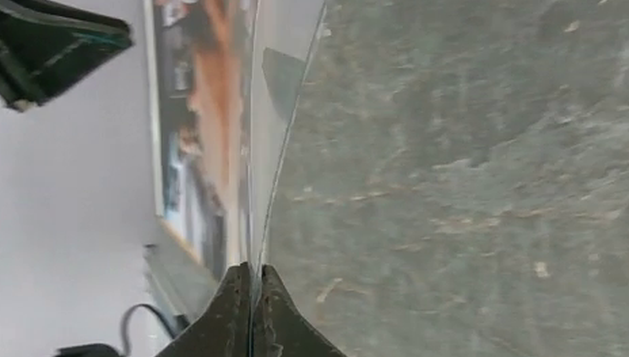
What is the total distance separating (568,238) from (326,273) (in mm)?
168

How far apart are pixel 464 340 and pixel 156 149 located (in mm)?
538

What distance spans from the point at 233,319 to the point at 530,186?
0.130 m

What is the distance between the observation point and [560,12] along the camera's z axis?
0.182m

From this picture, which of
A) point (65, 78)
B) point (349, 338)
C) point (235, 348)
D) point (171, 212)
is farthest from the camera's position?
point (171, 212)

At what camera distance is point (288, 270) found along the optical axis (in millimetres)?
381

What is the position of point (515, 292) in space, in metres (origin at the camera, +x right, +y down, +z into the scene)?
(0.069, 0.039, 0.207)

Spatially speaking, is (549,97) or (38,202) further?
(38,202)

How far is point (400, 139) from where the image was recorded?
0.258 metres

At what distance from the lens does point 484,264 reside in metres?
0.219

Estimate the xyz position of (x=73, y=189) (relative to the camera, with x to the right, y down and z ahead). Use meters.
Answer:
(-0.344, 0.015, 0.808)

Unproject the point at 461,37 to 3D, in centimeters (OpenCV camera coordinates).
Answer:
(5.2, -5.0, 21.9)

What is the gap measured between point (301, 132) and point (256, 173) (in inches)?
3.02

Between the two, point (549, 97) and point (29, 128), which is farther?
point (29, 128)

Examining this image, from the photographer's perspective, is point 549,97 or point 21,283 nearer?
point 549,97

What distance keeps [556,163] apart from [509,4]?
54 mm

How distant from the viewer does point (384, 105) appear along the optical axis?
0.267 m

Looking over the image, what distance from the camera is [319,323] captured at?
0.348 metres

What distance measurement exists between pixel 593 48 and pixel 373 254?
5.65 inches

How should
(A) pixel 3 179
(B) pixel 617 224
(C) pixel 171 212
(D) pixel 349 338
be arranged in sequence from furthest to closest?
1. (A) pixel 3 179
2. (C) pixel 171 212
3. (D) pixel 349 338
4. (B) pixel 617 224

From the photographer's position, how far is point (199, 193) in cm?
54.6

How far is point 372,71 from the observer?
0.896 feet

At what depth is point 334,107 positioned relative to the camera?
1.007 feet
